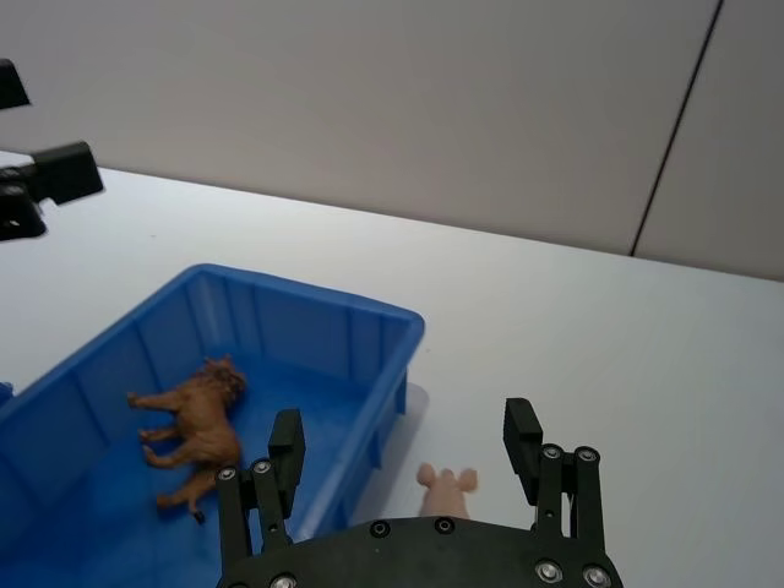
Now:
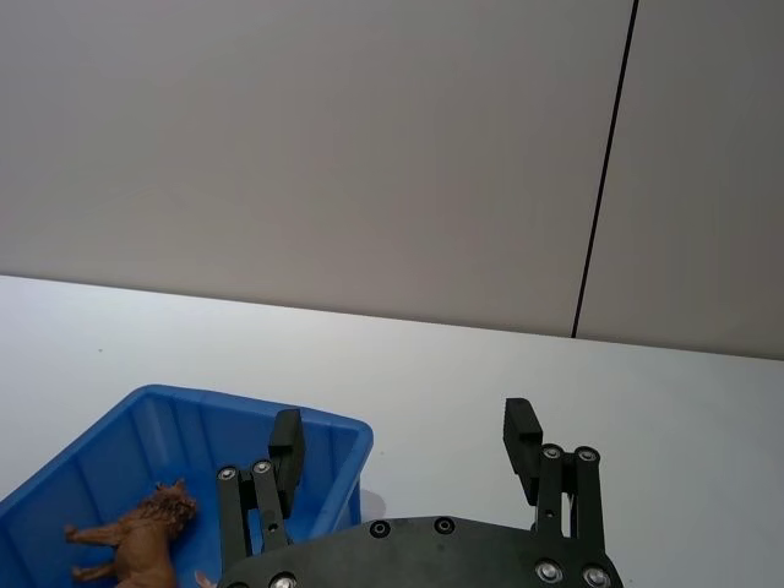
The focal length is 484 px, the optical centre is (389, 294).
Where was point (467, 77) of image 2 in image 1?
out of view
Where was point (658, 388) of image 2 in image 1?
[721, 314]
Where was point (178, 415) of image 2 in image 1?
[230, 294]
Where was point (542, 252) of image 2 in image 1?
[612, 162]
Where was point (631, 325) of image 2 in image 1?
[700, 248]
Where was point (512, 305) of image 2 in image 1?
[572, 219]
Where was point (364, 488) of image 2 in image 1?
[411, 381]
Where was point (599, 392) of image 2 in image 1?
[657, 312]
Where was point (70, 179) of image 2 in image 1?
[123, 60]
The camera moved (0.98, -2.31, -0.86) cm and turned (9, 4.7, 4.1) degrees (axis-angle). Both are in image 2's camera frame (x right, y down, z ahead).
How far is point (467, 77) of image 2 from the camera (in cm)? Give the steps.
Match in image 1: out of view, so can't triangulate
Depth by eye ≈ 45.4 cm
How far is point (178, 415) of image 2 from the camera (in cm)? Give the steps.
Match in image 1: (230, 294)
Lens distortion: small
Corrected for the turn = (230, 294) rotated by (-9, -4.7, -4.1) degrees = (185, 385)
Shift in y = 385 − 415 = -30 px
Pixels from centre = 385 − 294 = 91 px
Depth = (focal length × move down − pixels from centre × move ahead) / shift = (484 × (-2.31) − 91 × (-0.86)) / (-30) = (-1118.04 − (-78.26)) / (-30) = -1039.78 / (-30) = 34.7 cm
